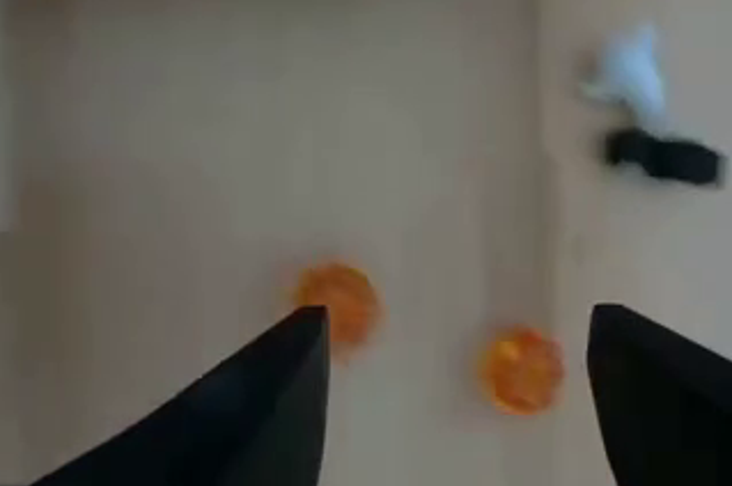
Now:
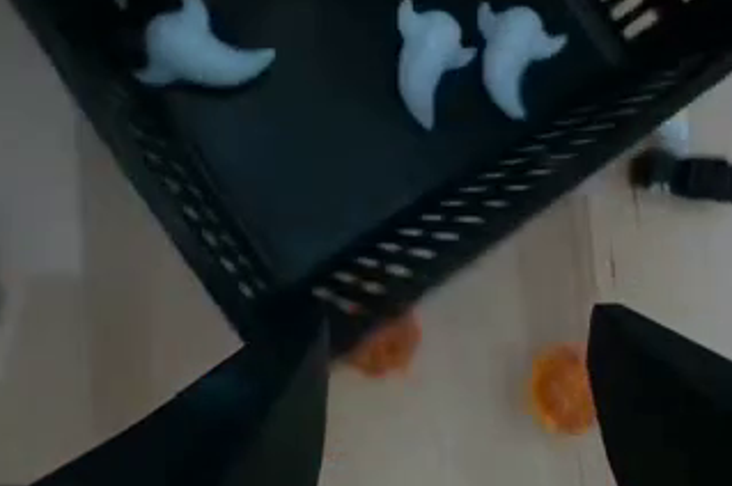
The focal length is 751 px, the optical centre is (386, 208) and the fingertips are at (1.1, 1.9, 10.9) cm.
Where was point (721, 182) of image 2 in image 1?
[696, 167]
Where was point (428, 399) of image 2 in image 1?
[379, 378]
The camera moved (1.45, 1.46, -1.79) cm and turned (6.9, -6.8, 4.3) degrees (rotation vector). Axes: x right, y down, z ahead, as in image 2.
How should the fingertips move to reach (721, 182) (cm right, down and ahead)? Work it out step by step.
In image 1: (696, 167)
Lens distortion: small
Corrected for the turn = (696, 167) rotated by (-6.9, 6.8, -4.3) degrees = (805, 230)
Disparity in x = 805 - 721 = 84 px
Pixels from centre = 805 - 386 = 419 px
Depth = (focal length * move right - pixels from centre * move ahead) / disparity = (751 * 1.45 - 419 * (-1.79)) / 84 = (1088.95 - (-750.01)) / 84 = 1838.96 / 84 = 21.9 cm
Right of the camera = (x - centre x) * depth / focal length = (721 - 386) * 21.9 / 751 = 9.8 cm
Down from the camera = (y - centre y) * depth / focal length = (182 - 208) * 21.9 / 751 = -0.8 cm
Offset = (right, down, depth) - fingertips = (9.8, -0.8, 21.9) - (1.1, 1.9, 10.9) = (8.7, -2.7, 11.0) cm
Is that point where the fingertips would close? no
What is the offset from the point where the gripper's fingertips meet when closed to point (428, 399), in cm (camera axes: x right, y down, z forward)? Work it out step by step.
In image 1: (379, 378)
Lens distortion: small
Corrected for the turn = (379, 378) rotated by (-6.9, 6.8, -4.3) degrees = (487, 474)
Disparity in y = 474 - 399 = 75 px
Pixels from centre = 474 - 208 = 266 px
Depth = (focal length * move down - pixels from centre * move ahead) / disparity = (751 * 1.46 - 266 * (-1.79)) / 75 = (1096.46 - (-476.14)) / 75 = 1572.6 / 75 = 21.0 cm
Right of the camera = (x - centre x) * depth / focal length = (428 - 386) * 21.0 / 751 = 1.2 cm
Down from the camera = (y - centre y) * depth / focal length = (399 - 208) * 21.0 / 751 = 5.3 cm
Offset = (right, down, depth) - fingertips = (1.2, 5.3, 21.0) - (1.1, 1.9, 10.9) = (0.1, 3.4, 10.1) cm
Is that point where the fingertips would close? no
